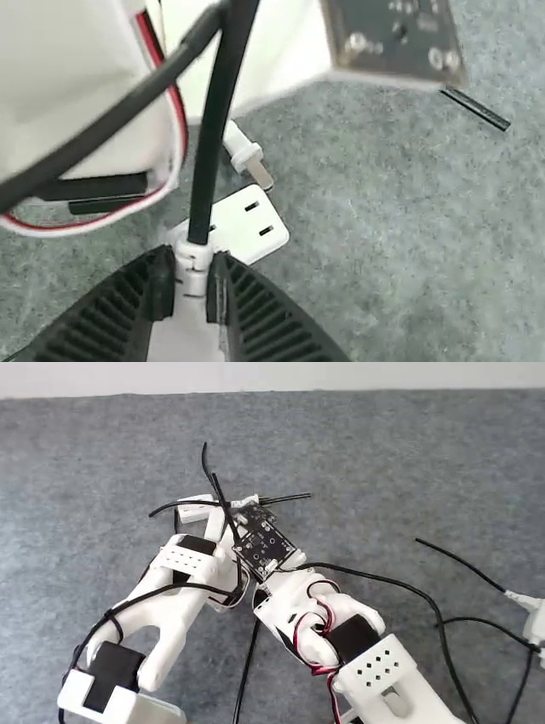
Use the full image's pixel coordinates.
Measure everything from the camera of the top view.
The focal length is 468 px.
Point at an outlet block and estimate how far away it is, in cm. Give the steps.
Location: (235, 225)
Endpoints: (226, 196), (260, 258)
Size in pixels = √((260 - 226)² + (258 - 196)²) = 71 px
True size ≈ 3.2 cm
Depth = focal length · true size / size in pixels = 468 · 3.2 / 71 = 21.1 cm
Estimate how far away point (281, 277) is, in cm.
22.1
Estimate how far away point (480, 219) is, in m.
0.240
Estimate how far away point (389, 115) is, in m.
0.248
